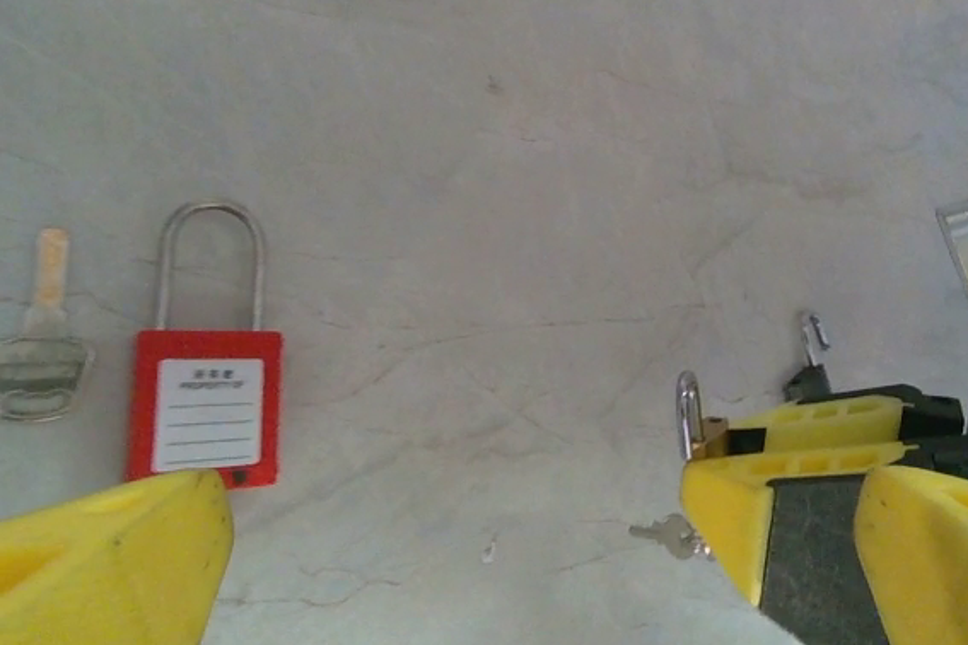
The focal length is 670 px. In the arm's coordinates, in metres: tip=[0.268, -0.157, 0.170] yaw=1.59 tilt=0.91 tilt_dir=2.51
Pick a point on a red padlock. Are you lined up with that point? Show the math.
Red padlock: pixel (200, 412)
Where the gripper would land, going straight down: (264, 456)
Error right in the image ≈ -0.019 m
Error up in the image ≈ 0.013 m
Image right, in the arm's axes = (cos(yaw), sin(yaw)) = (cos(1.59), sin(1.59)) = (-0.019, 1.000)
Image up, in the arm's axes = (-sin(yaw), cos(yaw)) = (-1.000, -0.019)
Move = error right * image right + error up * image up = -0.019 * (-0.019, 1.000) + 0.013 * (-1.000, -0.019) = (-0.013, -0.019) m
New position = tip + move = (0.268, -0.157) + (-0.013, -0.019) = (0.255, -0.176) m
Distance to move = sqrt((-0.013)^2 + (-0.019)^2) = 0.023 m
Lined up (within 0.02 m)? 0.023 >= 0.02, so no
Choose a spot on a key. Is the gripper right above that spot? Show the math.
Key: pixel (43, 335)
Where the gripper would land, going straight down: (264, 456)
Error right in the image ≈ -0.056 m
Error up in the image ≈ 0.034 m
Image right, in the arm's axes = (cos(yaw), sin(yaw)) = (cos(1.59), sin(1.59)) = (-0.019, 1.000)
Image up, in the arm's axes = (-sin(yaw), cos(yaw)) = (-1.000, -0.019)
Move = error right * image right + error up * image up = -0.056 * (-0.019, 1.000) + 0.034 * (-1.000, -0.019) = (-0.033, -0.057) m
New position = tip + move = (0.268, -0.157) + (-0.033, -0.057) = (0.235, -0.214) m
Distance to move = sqrt((-0.033)^2 + (-0.057)^2) = 0.066 m
Lined up (within 0.02 m)? 0.066 >= 0.02, so no
